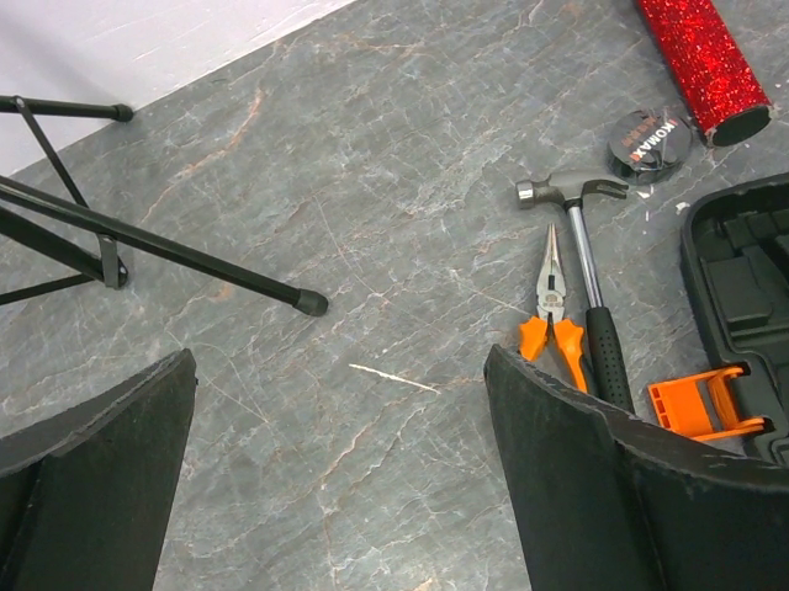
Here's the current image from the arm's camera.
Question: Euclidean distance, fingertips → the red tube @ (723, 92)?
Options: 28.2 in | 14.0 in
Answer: 14.0 in

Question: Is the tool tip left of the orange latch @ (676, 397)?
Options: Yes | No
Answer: Yes

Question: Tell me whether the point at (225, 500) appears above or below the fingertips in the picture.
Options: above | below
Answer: below

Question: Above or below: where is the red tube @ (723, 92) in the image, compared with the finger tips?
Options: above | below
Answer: above

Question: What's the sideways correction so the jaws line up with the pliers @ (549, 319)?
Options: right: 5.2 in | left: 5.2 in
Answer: right: 5.2 in

